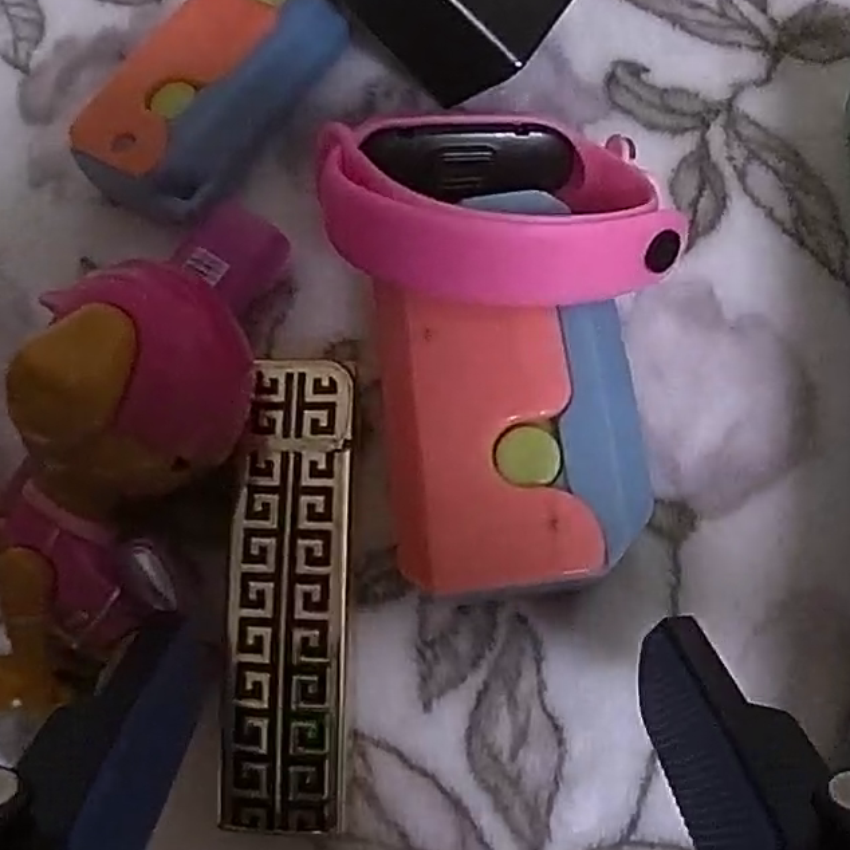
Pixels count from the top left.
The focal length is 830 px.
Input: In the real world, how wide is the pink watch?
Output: Approx. 6.0 centimeters.
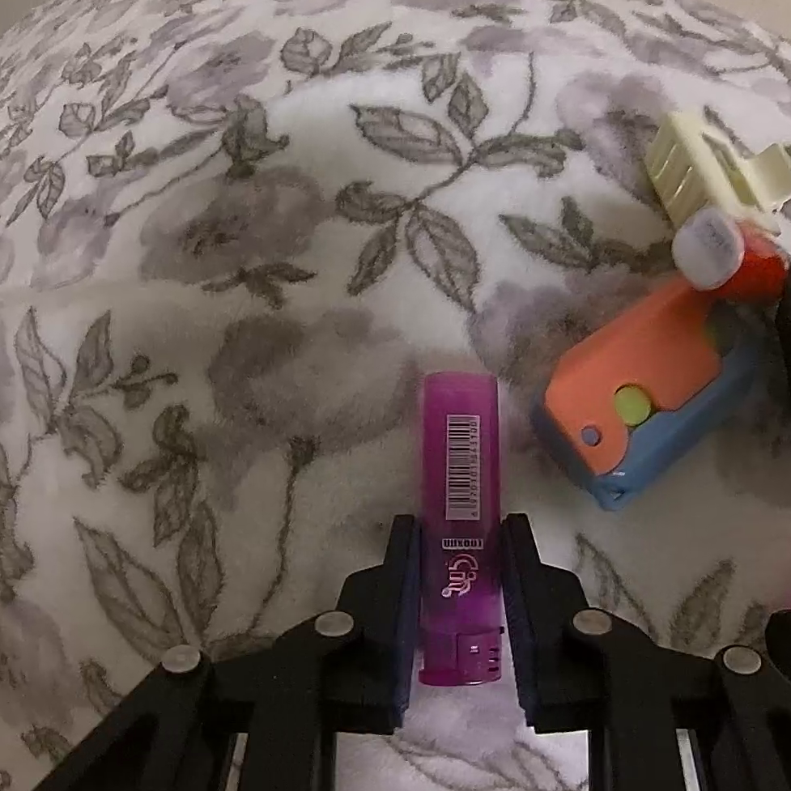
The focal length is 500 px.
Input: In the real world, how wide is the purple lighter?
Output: Approx. 1.9 centimeters.
